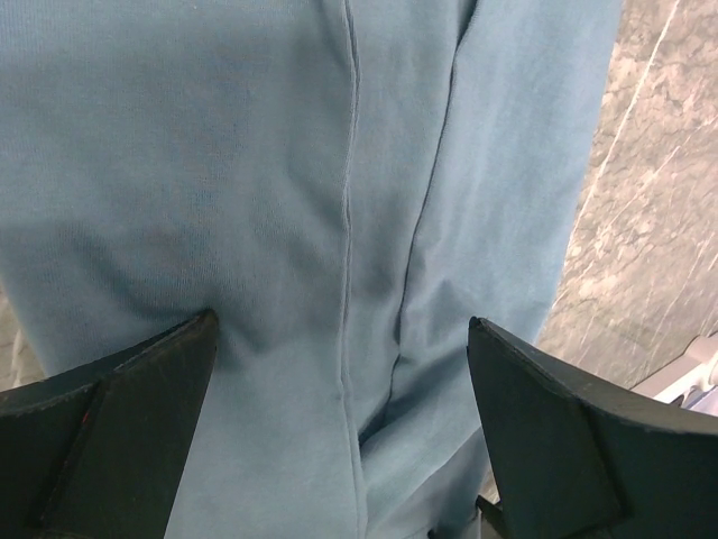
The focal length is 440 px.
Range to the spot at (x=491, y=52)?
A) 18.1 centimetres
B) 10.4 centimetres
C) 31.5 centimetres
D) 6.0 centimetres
A

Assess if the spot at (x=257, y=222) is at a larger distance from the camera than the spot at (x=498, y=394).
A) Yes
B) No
A

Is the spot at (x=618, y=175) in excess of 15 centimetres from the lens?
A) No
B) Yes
B

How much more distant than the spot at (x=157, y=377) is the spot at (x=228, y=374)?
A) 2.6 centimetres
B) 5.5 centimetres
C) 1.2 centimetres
B

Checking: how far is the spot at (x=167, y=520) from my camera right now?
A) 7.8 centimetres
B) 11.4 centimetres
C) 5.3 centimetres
B

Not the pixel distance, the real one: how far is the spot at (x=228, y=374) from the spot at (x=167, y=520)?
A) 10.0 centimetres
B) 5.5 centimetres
B

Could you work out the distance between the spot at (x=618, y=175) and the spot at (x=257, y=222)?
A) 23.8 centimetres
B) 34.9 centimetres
A

